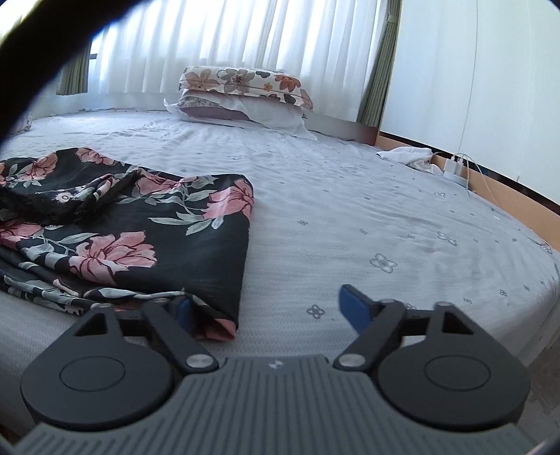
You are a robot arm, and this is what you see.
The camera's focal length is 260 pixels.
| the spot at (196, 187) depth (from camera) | 30.8 cm |
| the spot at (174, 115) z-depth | 119.3 cm |
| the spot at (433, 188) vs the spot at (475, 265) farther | The spot at (433, 188) |
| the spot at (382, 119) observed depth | 163.8 cm |
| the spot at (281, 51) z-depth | 151.4 cm |
